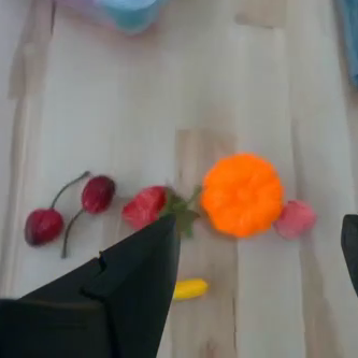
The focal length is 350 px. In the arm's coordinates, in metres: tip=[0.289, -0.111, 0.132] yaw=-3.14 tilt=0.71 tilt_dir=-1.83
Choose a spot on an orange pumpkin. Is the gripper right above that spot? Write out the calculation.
Orange pumpkin: at (242, 195)
Where the gripper would land: (204, 259)
Gap right in the image ≈ 0.016 m
Gap up in the image ≈ 0.035 m
Image right, in the arm's axes = (cos(yaw), sin(yaw)) = (cos(-3.14), sin(-3.14)) = (-1.000, -0.002)
Image up, in the arm's axes = (-sin(yaw), cos(yaw)) = (0.002, -1.000)
Move = gap right × image right + gap up × image up = 0.016 × (-1.000, -0.002) + 0.035 × (0.002, -1.000) = (-0.016, -0.035) m
Target = tip + move = (0.289, -0.111) + (-0.016, -0.035) = (0.273, -0.146) m
Length of the move = √((-0.016)² + (-0.035)²) = 0.038 m
Lined up (within 0.02 m)? 0.038 ≥ 0.02, so no
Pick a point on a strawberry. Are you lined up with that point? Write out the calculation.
Strawberry: at (147, 204)
Where the gripper would land: (204, 259)
Gap right in the image ≈ -0.038 m
Gap up in the image ≈ 0.028 m
Image right, in the arm's axes = (cos(yaw), sin(yaw)) = (cos(-3.14), sin(-3.14)) = (-1.000, -0.002)
Image up, in the arm's axes = (-sin(yaw), cos(yaw)) = (0.002, -1.000)
Move = gap right × image right + gap up × image up = -0.038 × (-1.000, -0.002) + 0.028 × (0.002, -1.000) = (0.038, -0.028) m
Target = tip + move = (0.289, -0.111) + (0.038, -0.028) = (0.327, -0.139) m
Length of the move = √(0.038² + (-0.028)²) = 0.047 m
Lined up (within 0.02 m)? 0.047 ≥ 0.02, so no
